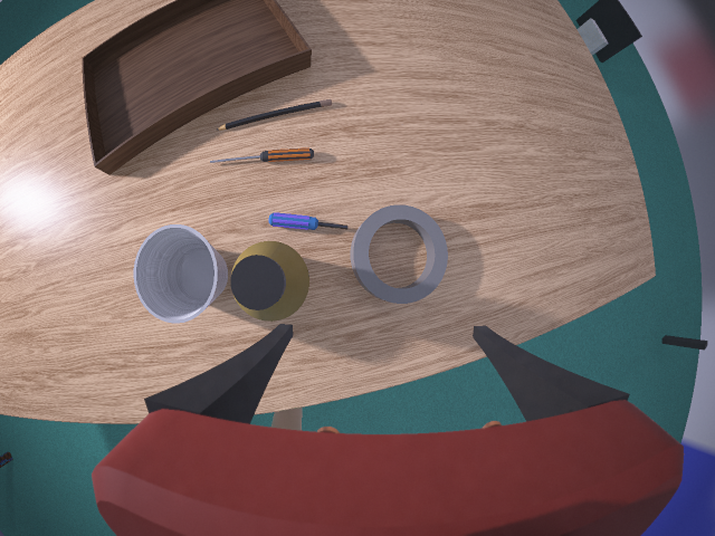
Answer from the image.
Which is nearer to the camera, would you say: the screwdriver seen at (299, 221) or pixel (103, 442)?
the screwdriver seen at (299, 221)

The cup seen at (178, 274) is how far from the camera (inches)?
12 inches

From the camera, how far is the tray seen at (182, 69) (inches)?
12 inches

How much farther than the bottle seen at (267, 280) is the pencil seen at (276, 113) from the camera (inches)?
6 inches

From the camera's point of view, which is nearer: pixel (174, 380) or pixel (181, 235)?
pixel (181, 235)

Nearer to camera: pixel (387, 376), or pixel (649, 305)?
pixel (387, 376)

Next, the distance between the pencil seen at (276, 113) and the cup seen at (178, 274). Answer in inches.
9 inches

